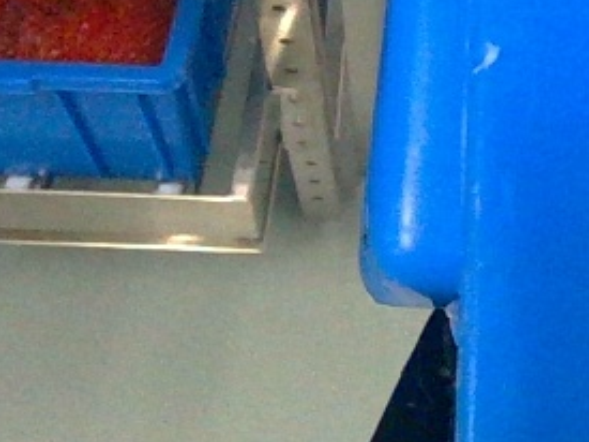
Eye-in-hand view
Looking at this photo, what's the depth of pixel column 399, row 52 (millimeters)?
70

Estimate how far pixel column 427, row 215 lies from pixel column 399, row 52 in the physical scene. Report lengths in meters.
0.014

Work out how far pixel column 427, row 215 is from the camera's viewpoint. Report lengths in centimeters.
6.9

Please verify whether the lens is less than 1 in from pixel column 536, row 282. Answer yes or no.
No

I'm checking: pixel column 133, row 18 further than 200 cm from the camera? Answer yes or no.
No

